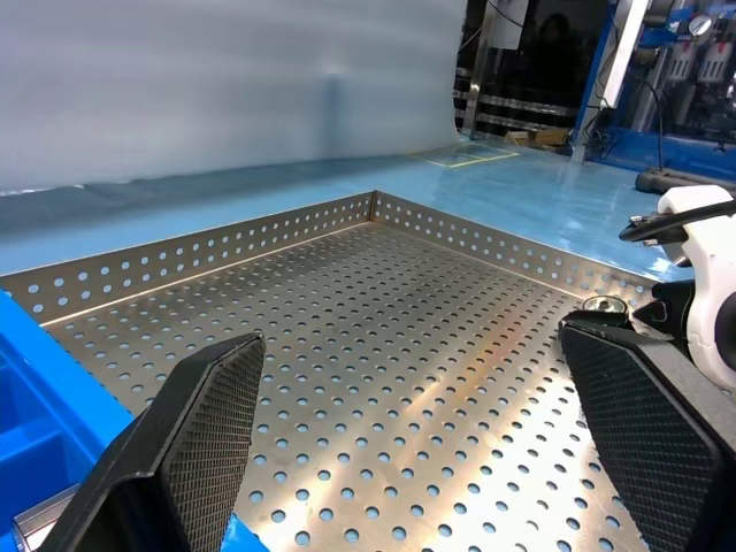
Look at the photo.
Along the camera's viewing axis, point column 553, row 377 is 31.2 cm out.
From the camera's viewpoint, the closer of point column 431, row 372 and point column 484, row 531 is point column 484, row 531.
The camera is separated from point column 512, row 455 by 24.7 cm.
